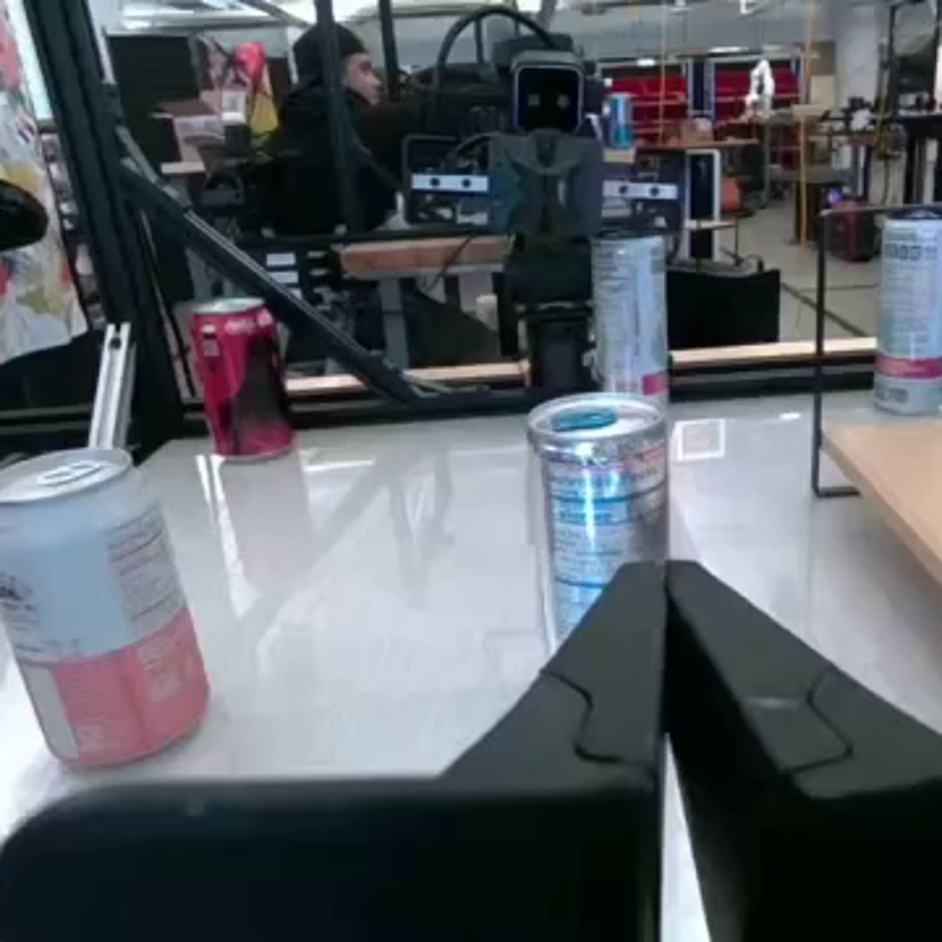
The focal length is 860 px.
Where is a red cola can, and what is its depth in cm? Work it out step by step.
Location: (234, 331)
Opposite edges: (229, 299), (252, 457)
Span in the image = √((252 - 229)² + (457 - 299)²) = 160 px
Real span ≈ 12.4 cm
Distance = focal length · real span / span in the image = 860 · 12.4 / 160 = 66.7 cm
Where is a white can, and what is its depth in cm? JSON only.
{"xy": [922, 231], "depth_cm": 62.1}
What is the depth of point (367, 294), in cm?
211.7
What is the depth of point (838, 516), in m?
0.53
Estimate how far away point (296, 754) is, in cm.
35.2
